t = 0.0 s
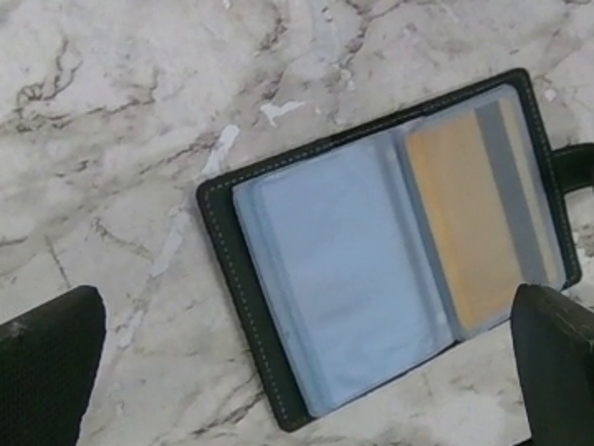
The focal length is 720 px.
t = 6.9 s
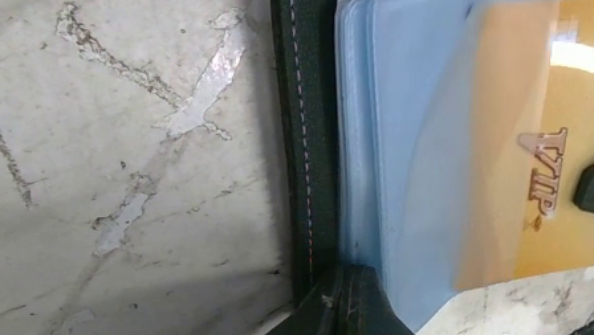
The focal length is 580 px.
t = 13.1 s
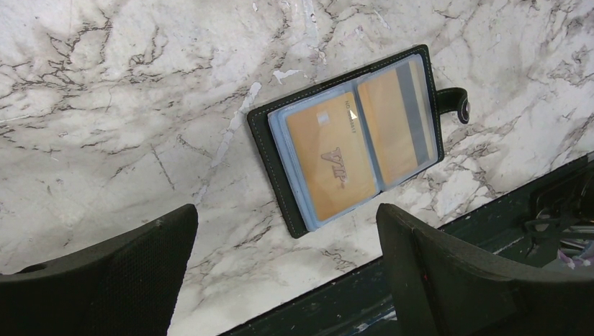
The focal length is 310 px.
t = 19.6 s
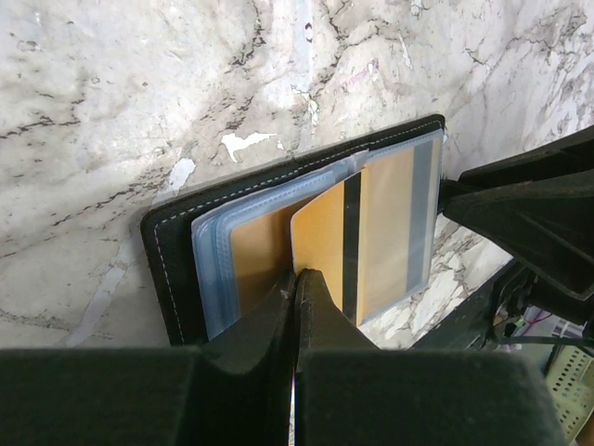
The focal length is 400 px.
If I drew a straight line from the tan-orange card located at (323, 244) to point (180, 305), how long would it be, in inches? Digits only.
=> 2
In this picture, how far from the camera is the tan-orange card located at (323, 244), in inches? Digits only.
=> 6
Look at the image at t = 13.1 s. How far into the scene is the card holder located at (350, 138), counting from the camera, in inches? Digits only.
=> 9
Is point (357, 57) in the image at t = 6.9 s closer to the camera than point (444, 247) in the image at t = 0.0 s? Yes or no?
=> Yes.
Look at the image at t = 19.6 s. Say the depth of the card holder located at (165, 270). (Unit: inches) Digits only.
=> 5
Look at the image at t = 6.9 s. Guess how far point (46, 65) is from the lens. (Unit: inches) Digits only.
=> 4
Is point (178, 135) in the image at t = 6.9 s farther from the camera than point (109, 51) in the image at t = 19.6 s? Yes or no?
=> Yes.
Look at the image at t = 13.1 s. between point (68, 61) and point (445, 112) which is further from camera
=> point (445, 112)
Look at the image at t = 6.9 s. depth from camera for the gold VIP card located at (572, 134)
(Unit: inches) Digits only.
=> 6
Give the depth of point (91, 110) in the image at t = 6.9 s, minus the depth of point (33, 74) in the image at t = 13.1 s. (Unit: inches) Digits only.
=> -2
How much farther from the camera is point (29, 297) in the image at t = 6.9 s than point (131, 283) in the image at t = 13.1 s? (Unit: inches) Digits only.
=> 1
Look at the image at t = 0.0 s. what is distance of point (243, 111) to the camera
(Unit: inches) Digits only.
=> 11
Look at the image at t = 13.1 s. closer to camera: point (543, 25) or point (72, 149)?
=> point (72, 149)
